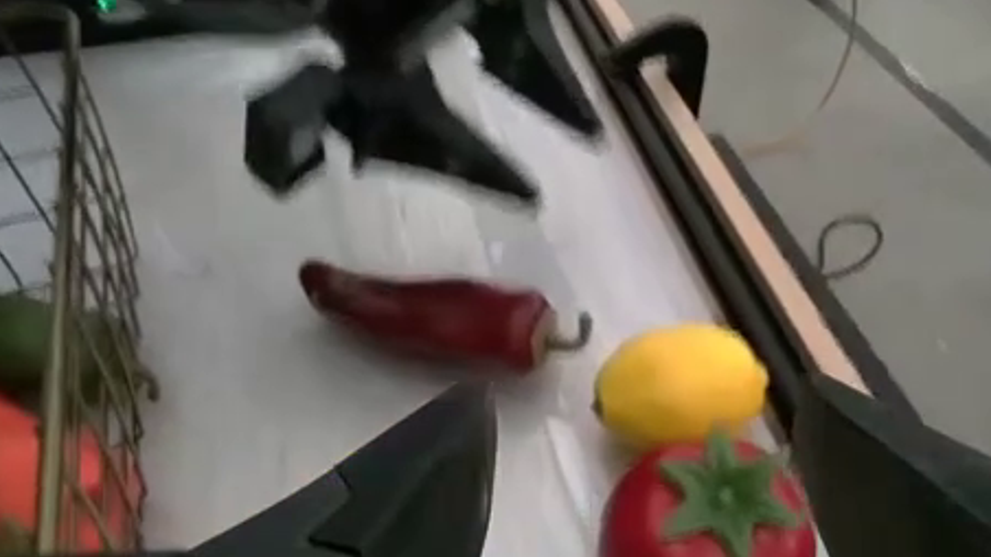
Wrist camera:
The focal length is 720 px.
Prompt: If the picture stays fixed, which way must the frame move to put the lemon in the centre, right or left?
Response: right

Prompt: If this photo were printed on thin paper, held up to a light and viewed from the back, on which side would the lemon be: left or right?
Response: left

